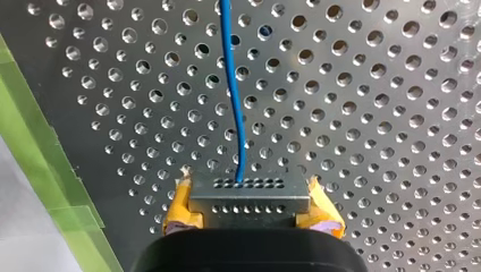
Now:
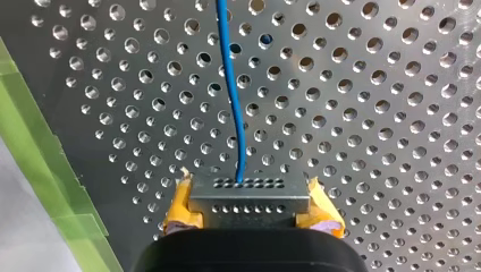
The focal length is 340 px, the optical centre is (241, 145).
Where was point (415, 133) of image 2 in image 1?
[414, 127]
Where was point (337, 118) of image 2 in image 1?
[336, 111]
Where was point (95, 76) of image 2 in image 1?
[92, 66]
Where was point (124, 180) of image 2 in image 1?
[120, 172]
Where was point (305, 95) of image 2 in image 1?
[304, 88]
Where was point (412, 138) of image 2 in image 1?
[411, 133]
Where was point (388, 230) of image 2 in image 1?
[385, 224]
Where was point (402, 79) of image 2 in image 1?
[402, 73]
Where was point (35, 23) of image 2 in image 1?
[32, 11]
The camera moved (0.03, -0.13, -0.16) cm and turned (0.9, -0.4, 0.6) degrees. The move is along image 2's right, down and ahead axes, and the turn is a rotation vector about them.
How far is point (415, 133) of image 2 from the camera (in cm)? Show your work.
In image 1: (414, 127)
Lens distortion: small
With the camera's turn undone = (414, 127) rotated by (-0.9, 0.4, -0.6) degrees = (417, 130)
Disparity in y = 130 − 133 = -3 px, too small to triangulate
Depth ≈ 22.7 cm
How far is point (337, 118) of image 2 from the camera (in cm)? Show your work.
In image 1: (336, 111)
Lens distortion: small
With the camera's turn undone = (336, 111) rotated by (-0.9, 0.4, -0.6) degrees = (338, 115)
Disparity in y = 115 − 118 = -3 px, too small to triangulate
Depth ≈ 22.6 cm
